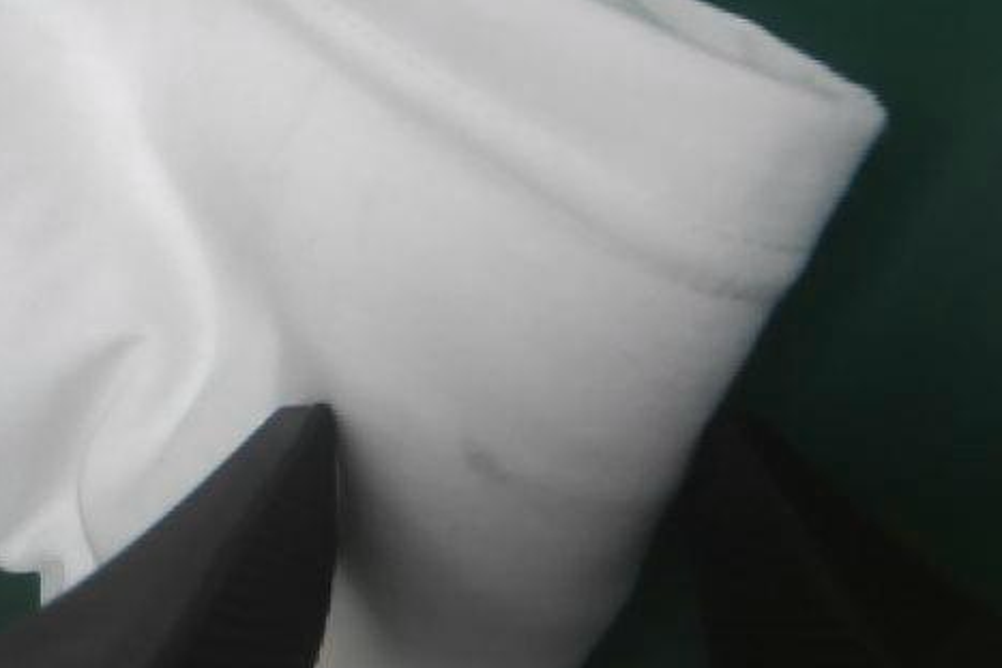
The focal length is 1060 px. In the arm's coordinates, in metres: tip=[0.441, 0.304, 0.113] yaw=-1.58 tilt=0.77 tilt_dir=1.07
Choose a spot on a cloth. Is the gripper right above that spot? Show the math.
Cloth: at (155, 256)
Spot straight below the gripper: (515, 484)
Offset right in the image ≈ -0.053 m
Offset up in the image ≈ 0.024 m
Image right, in the arm's axes = (cos(yaw), sin(yaw)) = (cos(-1.58), sin(-1.58)) = (-0.009, -1.000)
Image up, in the arm's axes = (-sin(yaw), cos(yaw)) = (1.000, -0.009)
Move = offset right · image right + offset up · image up = -0.053 · (-0.009, -1.000) + 0.024 · (1.000, -0.009) = (0.024, 0.053) m
New position = tip + move = (0.441, 0.304) + (0.024, 0.053) = (0.465, 0.357) m
Length of the move = √(0.024² + 0.053²) = 0.058 m
Lined up (within 0.02 m)? 0.058 ≥ 0.02, so no
